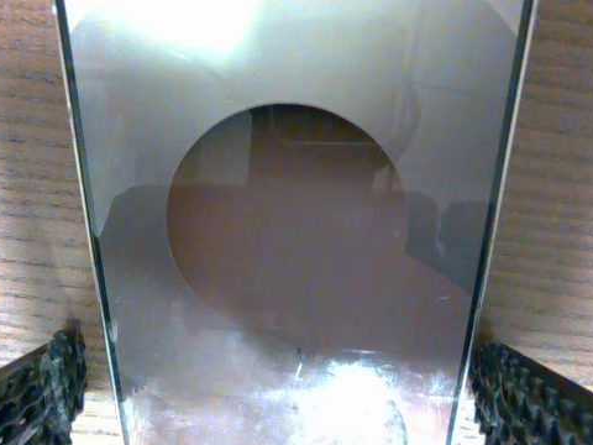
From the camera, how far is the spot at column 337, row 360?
9.5 cm
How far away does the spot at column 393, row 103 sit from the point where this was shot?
7.8 cm
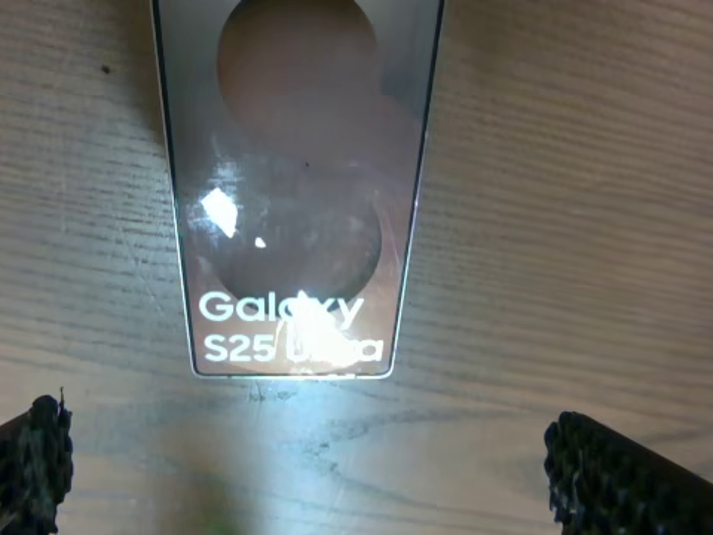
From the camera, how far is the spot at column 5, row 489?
7.1 cm
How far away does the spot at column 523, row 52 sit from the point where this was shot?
14.9 cm
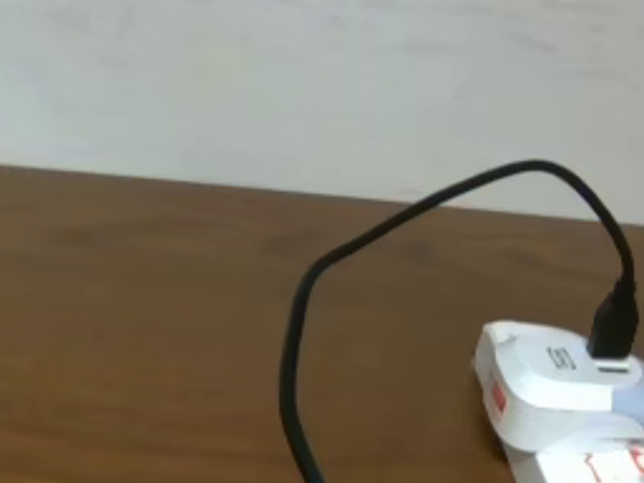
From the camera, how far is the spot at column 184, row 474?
33.6 cm
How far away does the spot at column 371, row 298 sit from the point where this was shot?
49.1 cm
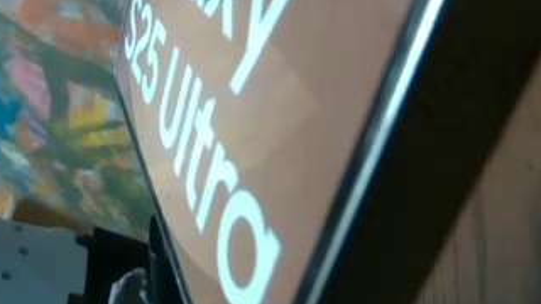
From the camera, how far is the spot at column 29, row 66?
99.5 cm
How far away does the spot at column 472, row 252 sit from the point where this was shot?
33.2 cm
